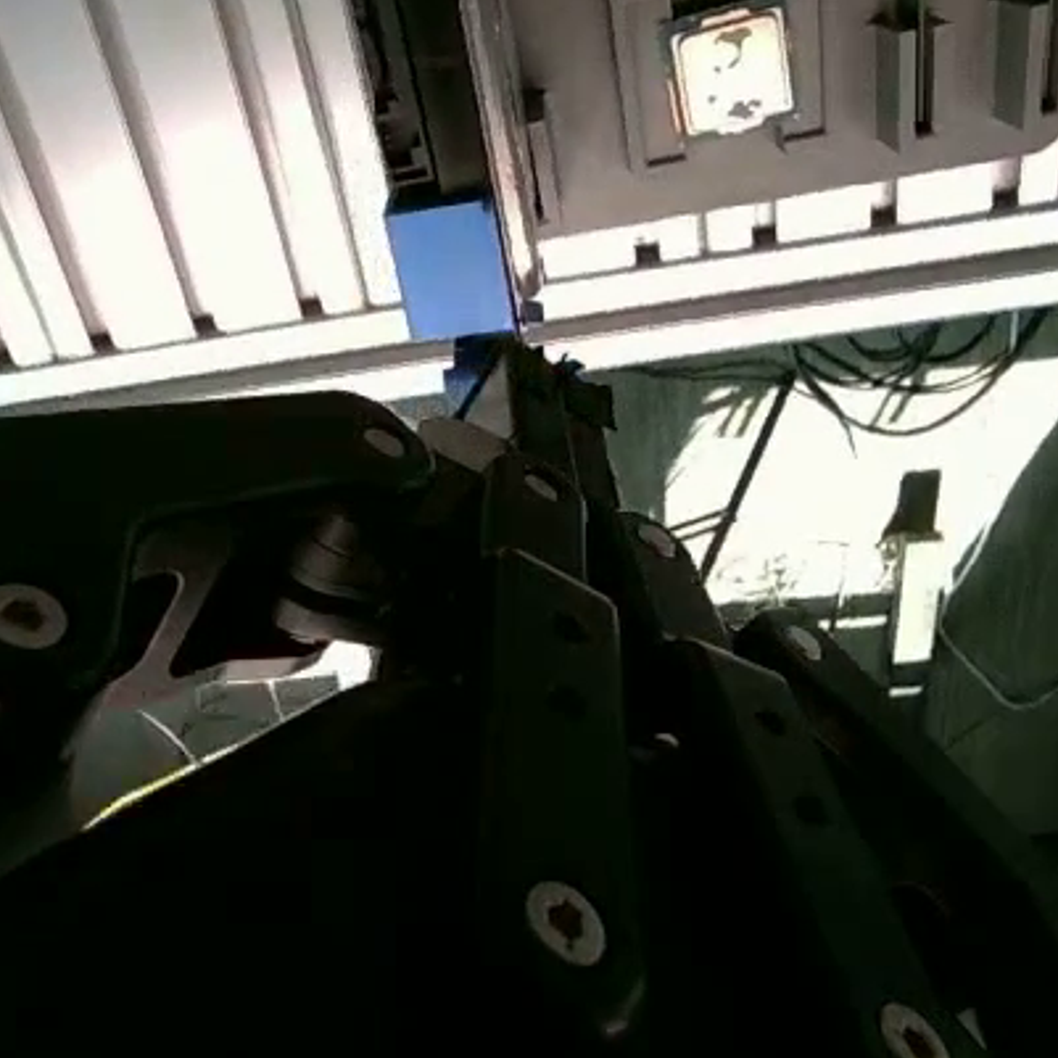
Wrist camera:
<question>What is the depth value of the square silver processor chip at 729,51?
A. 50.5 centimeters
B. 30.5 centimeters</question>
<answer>B</answer>
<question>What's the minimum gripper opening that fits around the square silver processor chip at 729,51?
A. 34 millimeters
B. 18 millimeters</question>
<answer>A</answer>
